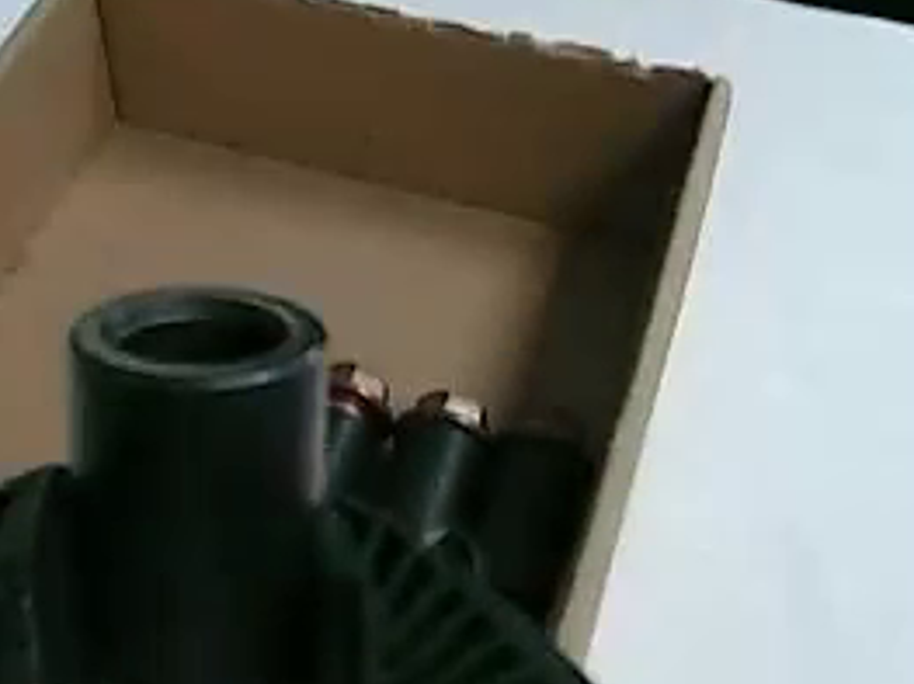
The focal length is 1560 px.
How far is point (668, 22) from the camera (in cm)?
42.3
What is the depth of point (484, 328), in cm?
35.2
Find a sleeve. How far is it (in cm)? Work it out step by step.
Pixel: (196, 470)
Edges: (72, 547), (315, 549)
Span in the image = √((315 - 72)² + (549 - 547)²) = 243 px
Real span ≈ 2.0 cm
Distance from the camera = focal length × real span / span in the image = 1560 × 2.0 / 243 = 12.8 cm
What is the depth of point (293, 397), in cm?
12.5
